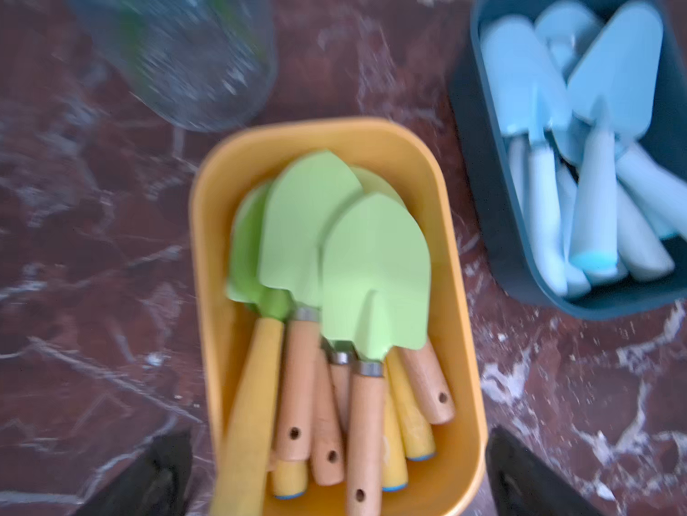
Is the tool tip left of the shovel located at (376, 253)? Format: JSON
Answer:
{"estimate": true}
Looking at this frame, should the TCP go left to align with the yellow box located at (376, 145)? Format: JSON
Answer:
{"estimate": false}
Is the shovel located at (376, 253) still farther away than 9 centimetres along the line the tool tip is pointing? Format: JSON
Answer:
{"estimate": true}
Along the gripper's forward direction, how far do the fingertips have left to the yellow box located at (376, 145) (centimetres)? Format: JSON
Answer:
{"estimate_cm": 17.0}
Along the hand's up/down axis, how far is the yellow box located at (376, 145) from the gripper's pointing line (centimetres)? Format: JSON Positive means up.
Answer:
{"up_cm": 6.5}
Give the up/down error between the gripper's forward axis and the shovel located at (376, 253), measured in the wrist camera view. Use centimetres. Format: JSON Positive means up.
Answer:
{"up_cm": 0.4}
